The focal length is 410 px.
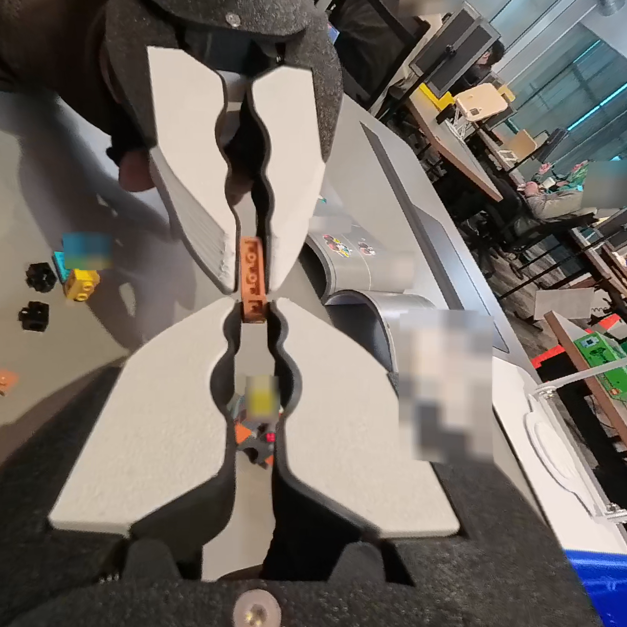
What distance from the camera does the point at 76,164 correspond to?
0.230 m

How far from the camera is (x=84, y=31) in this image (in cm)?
20.3

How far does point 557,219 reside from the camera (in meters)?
3.704

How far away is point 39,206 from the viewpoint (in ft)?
0.641

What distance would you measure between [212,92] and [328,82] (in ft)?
0.166

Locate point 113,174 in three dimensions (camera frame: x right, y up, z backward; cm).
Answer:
(-12.9, 8.8, -24.8)

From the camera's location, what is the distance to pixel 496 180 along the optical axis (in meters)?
3.924

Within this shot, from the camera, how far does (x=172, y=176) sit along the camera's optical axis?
0.136 metres

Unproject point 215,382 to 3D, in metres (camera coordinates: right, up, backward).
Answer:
(-0.023, -0.016, -0.091)

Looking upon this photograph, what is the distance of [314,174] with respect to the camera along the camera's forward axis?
16.1cm

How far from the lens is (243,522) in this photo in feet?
0.596

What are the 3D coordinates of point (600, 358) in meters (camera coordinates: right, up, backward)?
(0.956, -0.159, -1.572)

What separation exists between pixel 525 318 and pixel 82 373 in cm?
476.0

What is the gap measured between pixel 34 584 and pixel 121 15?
0.175 meters

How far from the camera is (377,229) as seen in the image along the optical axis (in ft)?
1.674
